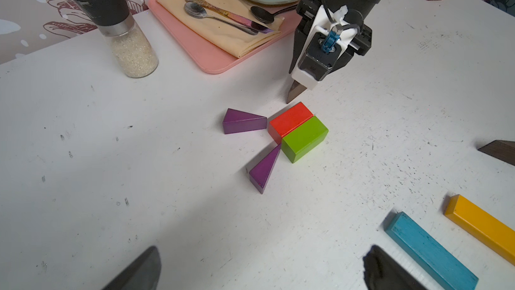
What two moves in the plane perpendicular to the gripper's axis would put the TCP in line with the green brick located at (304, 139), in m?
right by 0.06 meters / down by 0.05 meters
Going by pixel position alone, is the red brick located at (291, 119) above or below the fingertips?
above
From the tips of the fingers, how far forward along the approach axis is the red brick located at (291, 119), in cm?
~22 centimeters
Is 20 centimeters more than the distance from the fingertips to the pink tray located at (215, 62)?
no
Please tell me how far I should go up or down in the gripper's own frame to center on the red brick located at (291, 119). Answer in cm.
down by 3 centimeters
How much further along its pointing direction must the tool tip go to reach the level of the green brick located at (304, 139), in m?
~0.19 meters
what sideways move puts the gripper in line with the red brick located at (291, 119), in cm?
right by 4 centimeters
